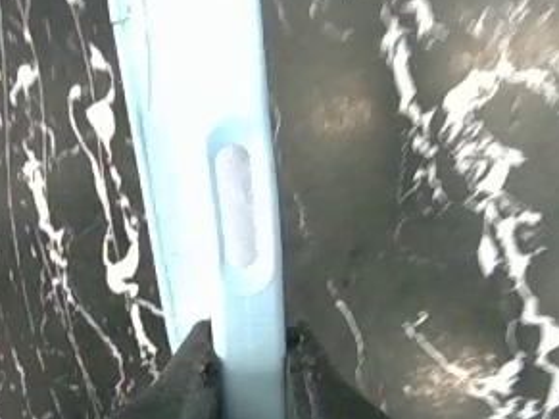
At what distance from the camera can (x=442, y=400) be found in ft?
1.09

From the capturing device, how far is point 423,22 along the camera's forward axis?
325 mm

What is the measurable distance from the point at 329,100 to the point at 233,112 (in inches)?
9.23

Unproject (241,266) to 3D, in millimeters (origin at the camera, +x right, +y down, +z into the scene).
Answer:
(-6, 9, 115)

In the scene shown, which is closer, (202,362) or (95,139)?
(202,362)

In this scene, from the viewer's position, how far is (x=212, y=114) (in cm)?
10.7

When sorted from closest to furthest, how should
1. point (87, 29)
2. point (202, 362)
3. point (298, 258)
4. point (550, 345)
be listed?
1. point (202, 362)
2. point (550, 345)
3. point (298, 258)
4. point (87, 29)

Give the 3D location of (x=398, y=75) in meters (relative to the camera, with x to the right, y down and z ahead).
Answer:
(0.051, -0.057, 0.329)

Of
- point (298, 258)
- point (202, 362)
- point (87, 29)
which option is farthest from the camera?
point (87, 29)

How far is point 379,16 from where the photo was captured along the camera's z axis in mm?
330

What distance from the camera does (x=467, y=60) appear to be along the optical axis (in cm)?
32.0

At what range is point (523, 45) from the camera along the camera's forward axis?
31.4cm

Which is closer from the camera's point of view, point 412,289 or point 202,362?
point 202,362

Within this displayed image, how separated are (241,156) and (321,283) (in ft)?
0.78

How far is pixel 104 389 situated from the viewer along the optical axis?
0.38 meters

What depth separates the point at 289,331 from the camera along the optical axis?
137mm

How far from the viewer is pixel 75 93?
0.37 meters

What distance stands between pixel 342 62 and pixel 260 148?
0.23 metres

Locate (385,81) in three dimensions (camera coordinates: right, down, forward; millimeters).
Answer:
(46, -55, 330)

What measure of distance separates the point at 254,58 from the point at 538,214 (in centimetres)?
23.9

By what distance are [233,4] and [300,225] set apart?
24.5 centimetres

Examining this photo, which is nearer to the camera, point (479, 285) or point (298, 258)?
point (479, 285)

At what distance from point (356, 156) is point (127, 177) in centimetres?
11.3
